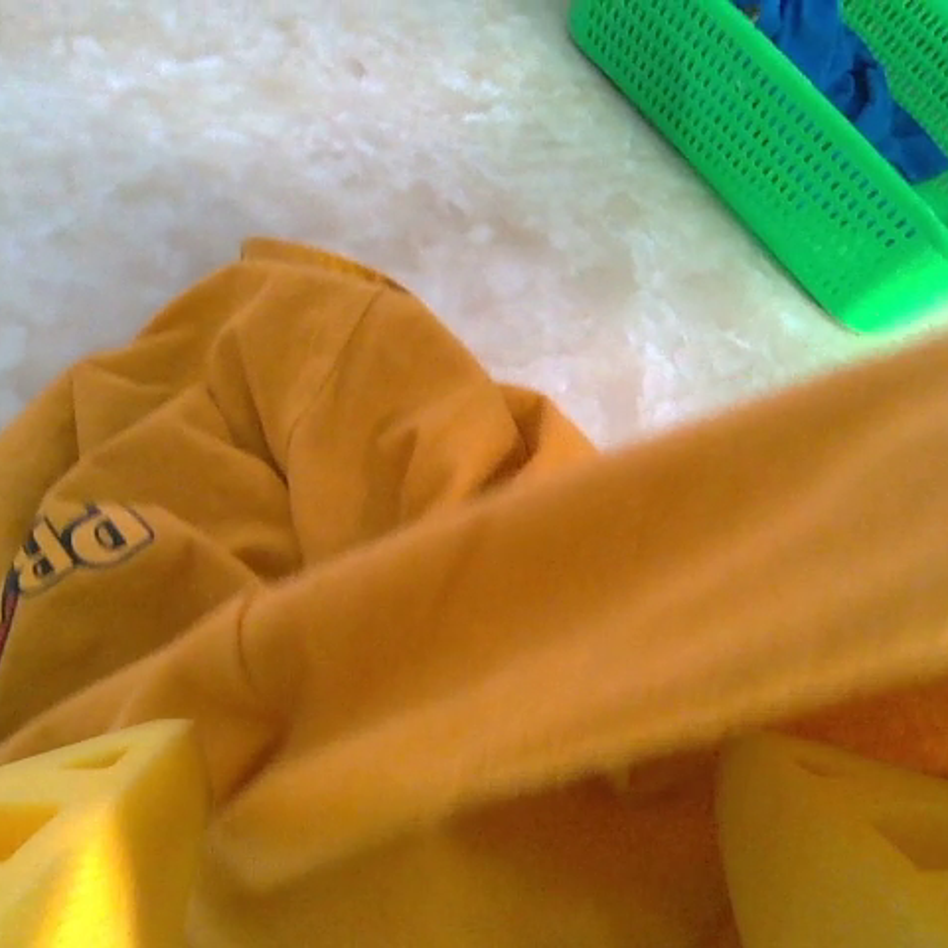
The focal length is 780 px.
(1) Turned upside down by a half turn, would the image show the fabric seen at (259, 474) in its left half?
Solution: no
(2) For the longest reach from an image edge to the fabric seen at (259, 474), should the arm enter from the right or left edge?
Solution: right
